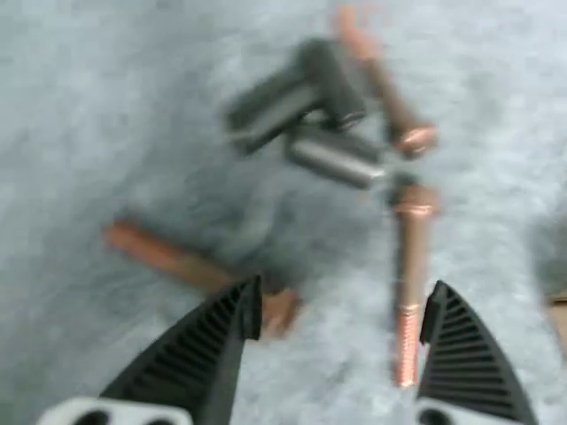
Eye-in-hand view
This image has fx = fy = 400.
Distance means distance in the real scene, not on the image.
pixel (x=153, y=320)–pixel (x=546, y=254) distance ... 0.161 metres
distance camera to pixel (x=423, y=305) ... 0.153 metres
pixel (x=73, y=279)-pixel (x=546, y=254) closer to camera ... Pixel (x=73, y=279)
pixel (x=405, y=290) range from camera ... 0.152 metres
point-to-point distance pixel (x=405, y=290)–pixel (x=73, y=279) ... 0.120 metres
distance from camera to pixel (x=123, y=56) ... 0.158 metres
